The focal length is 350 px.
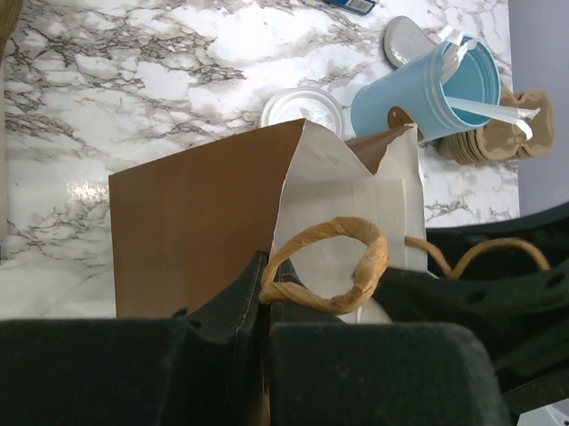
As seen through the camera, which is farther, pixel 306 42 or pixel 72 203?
pixel 306 42

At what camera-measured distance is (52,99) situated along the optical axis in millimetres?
347

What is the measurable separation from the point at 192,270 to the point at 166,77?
11.21 inches

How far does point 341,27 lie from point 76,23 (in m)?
0.341

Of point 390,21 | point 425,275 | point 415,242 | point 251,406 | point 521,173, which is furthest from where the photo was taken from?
point 521,173

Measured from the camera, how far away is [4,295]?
1.068 ft

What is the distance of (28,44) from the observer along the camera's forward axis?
0.340 metres

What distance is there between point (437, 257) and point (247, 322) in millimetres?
162

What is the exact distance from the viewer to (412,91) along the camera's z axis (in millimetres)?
401

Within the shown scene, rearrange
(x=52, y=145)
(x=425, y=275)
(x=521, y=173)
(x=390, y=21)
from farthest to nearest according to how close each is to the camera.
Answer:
(x=521, y=173), (x=390, y=21), (x=52, y=145), (x=425, y=275)

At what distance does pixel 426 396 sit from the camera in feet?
0.096

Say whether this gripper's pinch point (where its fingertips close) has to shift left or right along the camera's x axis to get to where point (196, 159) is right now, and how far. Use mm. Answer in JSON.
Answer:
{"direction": "left", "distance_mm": 47}

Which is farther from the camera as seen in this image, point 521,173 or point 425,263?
point 521,173

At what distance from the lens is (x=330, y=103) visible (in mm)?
425

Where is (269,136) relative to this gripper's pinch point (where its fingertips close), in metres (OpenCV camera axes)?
(-0.001, -0.056, 0.011)

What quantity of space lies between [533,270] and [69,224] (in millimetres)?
389

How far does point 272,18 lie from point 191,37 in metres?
0.116

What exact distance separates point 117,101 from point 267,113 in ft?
0.540

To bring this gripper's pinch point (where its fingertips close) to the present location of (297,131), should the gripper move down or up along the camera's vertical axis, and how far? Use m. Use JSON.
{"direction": "up", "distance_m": 0.055}

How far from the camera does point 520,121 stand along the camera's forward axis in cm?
37.6

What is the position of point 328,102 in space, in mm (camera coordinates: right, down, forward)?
(51, -140, 425)

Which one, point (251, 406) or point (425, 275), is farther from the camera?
point (425, 275)

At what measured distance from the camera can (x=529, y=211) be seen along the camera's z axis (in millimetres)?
692

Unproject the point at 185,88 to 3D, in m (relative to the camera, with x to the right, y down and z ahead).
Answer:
(-0.118, -0.151, 0.404)

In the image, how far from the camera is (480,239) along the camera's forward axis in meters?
0.191

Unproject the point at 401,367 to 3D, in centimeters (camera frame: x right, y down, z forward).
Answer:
(1.0, 1.3, 3.0)

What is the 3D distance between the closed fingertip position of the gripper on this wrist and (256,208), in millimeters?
27
